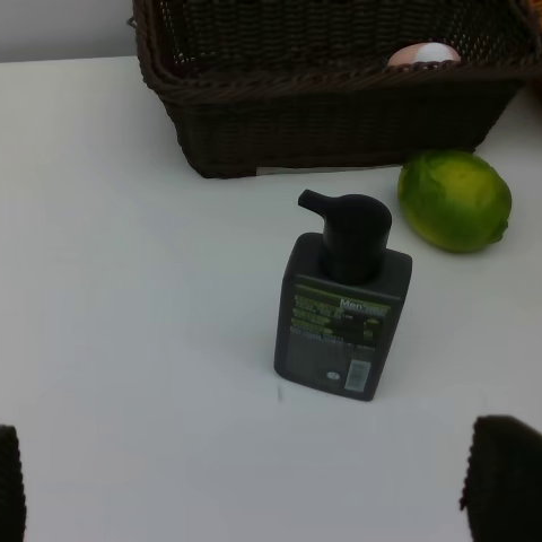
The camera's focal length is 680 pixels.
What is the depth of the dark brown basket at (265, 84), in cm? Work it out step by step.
Actual size ≈ 25.9 cm
Edge pixels: (151, 88), (518, 88)
Size in pixels = 518 - 151 = 367 px
Depth = focal length · actual size / size in pixels = 680 · 25.9 / 367 = 48.0 cm
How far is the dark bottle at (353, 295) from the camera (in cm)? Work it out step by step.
Actual size ≈ 6.1 cm
Edge pixels: (284, 282), (402, 305)
Size in pixels = √((402 - 284)² + (305 - 282)²) = 120 px
Depth = focal length · actual size / size in pixels = 680 · 6.1 / 120 = 34.6 cm
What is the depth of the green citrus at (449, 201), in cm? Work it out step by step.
Actual size ≈ 7.3 cm
Edge pixels: (400, 201), (510, 201)
Size in pixels = 510 - 400 = 110 px
Depth = focal length · actual size / size in pixels = 680 · 7.3 / 110 = 45.1 cm
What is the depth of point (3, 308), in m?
0.455
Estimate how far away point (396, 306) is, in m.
0.345
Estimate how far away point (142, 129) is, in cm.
57.7
